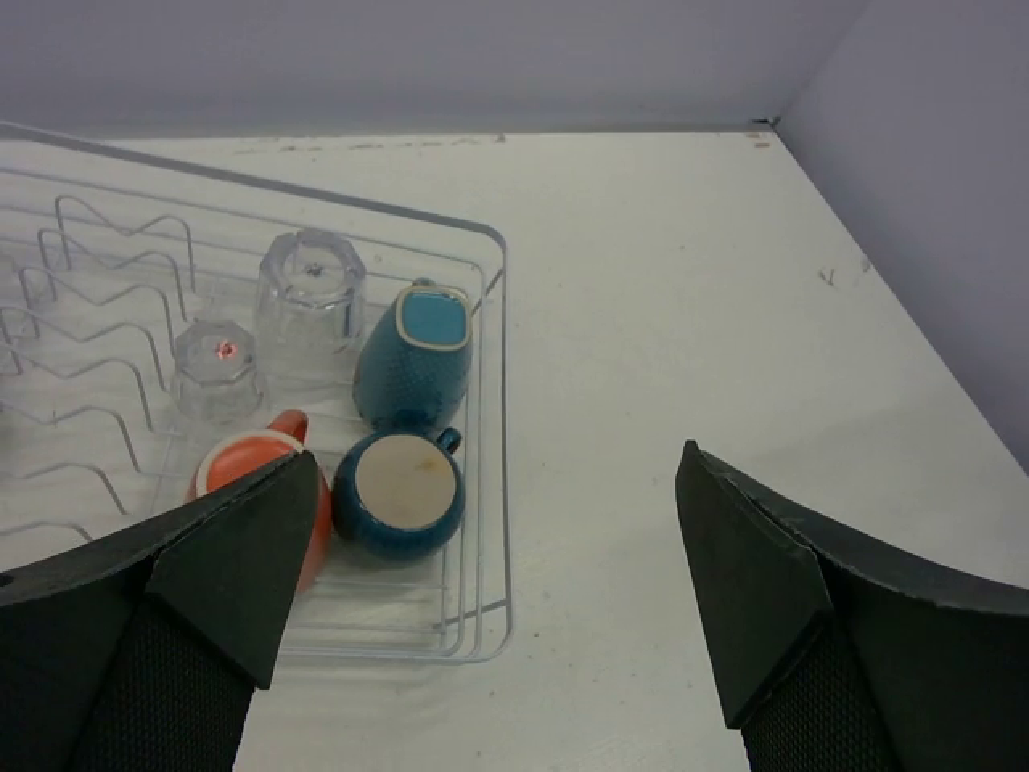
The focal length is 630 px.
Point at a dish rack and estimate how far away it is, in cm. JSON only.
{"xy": [126, 245], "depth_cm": 49.7}
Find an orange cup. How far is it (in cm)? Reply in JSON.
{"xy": [245, 451], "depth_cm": 32.3}
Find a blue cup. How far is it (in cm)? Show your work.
Position in the image: (397, 489)
Edges: (334, 499), (464, 492)
Size in pixels = sqrt((464 - 334)^2 + (499 - 492)^2) = 130 px
True size ≈ 7.8 cm
Depth = focal length * true size / size in pixels = 630 * 7.8 / 130 = 37.8 cm
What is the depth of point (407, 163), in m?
0.641
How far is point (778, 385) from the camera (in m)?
0.645
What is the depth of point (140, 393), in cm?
44.4
